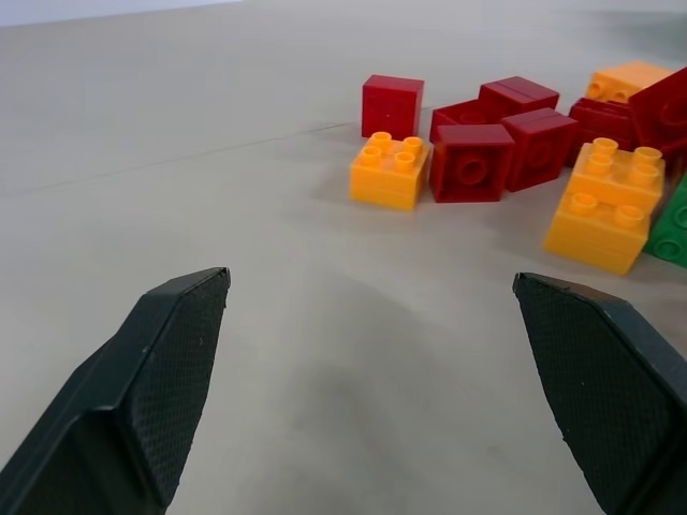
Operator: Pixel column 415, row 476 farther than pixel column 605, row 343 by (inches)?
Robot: 1.7 inches
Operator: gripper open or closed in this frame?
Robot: The gripper is open.
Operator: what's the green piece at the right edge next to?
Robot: It's next to a yellow-orange toy brick.
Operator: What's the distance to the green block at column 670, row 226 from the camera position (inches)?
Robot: 6.8 inches
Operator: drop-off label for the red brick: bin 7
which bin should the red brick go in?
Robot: Bin 7
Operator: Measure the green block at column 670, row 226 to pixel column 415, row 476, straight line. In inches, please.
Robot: 5.8 inches
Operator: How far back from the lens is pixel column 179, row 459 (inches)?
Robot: 2.8 inches
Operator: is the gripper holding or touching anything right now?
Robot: No, there is nothing between the gripper's fingers.
